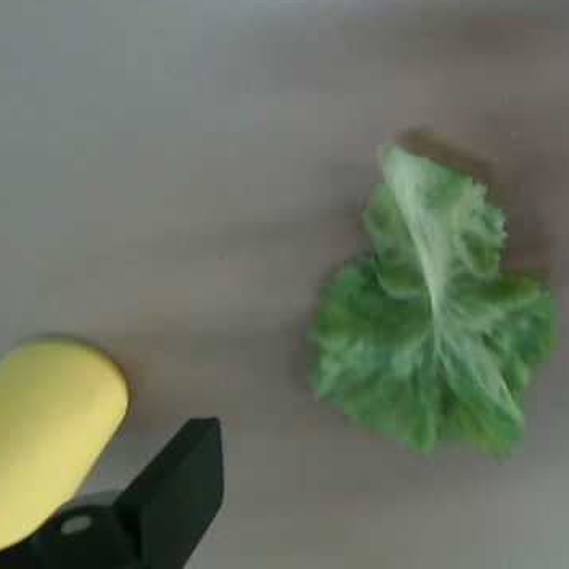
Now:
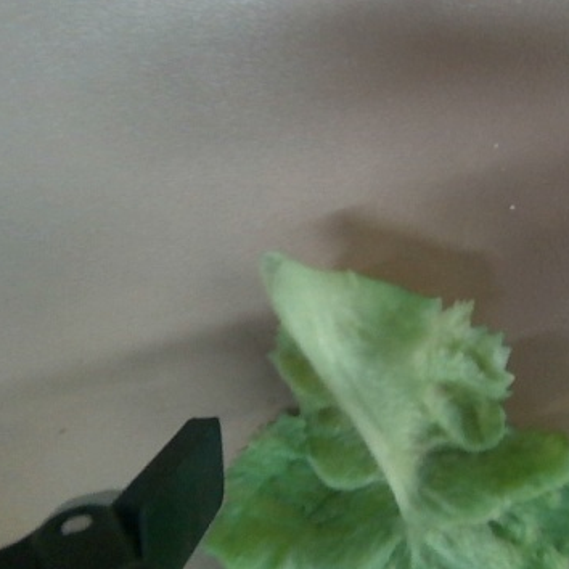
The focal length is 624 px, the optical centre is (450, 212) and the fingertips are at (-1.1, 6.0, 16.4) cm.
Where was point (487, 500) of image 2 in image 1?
[485, 307]
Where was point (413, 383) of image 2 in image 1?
[450, 229]
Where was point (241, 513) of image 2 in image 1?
[331, 314]
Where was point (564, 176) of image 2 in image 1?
[547, 117]
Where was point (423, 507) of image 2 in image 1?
[446, 311]
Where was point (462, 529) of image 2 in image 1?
[464, 334]
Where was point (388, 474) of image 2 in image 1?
[429, 286]
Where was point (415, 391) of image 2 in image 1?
[450, 235]
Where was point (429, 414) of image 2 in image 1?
[456, 251]
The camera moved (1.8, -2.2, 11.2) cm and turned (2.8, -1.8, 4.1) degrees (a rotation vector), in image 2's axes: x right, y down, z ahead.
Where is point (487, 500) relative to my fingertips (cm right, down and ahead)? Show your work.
Same point in image 1: (485, 307)
Lens distortion: small
With the camera's turn undone = (485, 307) rotated by (-2.8, 1.8, -4.1) degrees = (513, 335)
Shift in y = 335 - 500 = -165 px
Pixels from centre = 335 - 212 = 123 px
Depth = (focal length * move down - pixels from centre * move ahead) / shift = (624 * (-2.2) - 123 * 11.2) / (-165) = (-1372.8 - 1377.6) / (-165) = -2750.4 / (-165) = 16.7 cm
Right of the camera = (x - centre x) * depth / focal length = (487 - 450) * 16.7 / 624 = 1.0 cm
Down from the camera = (y - centre y) * depth / focal length = (500 - 212) * 16.7 / 624 = 7.7 cm
From the fingertips = (right, down, depth) - fingertips = (1.0, 7.7, 16.7) - (-1.1, 6.0, 16.4) = (2.1, 1.7, 0.3) cm
Between the fingers? no
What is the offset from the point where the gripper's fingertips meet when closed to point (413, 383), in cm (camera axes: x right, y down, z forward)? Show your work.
Same point in image 1: (450, 229)
Lens distortion: small
With the camera's turn undone = (450, 229) rotated by (-2.8, 1.8, -4.1) degrees = (472, 259)
Shift in y = 259 - 383 = -124 px
Pixels from centre = 259 - 212 = 47 px
Depth = (focal length * move down - pixels from centre * move ahead) / shift = (624 * (-2.2) - 47 * 11.2) / (-124) = (-1372.8 - 526.4) / (-124) = -1899.2 / (-124) = 15.3 cm
Right of the camera = (x - centre x) * depth / focal length = (413 - 450) * 15.3 / 624 = -0.9 cm
Down from the camera = (y - centre y) * depth / focal length = (383 - 212) * 15.3 / 624 = 4.2 cm
From the fingertips = (right, down, depth) - fingertips = (-0.9, 4.2, 15.3) - (-1.1, 6.0, 16.4) = (0.2, -1.8, -1.1) cm
Between the fingers? no
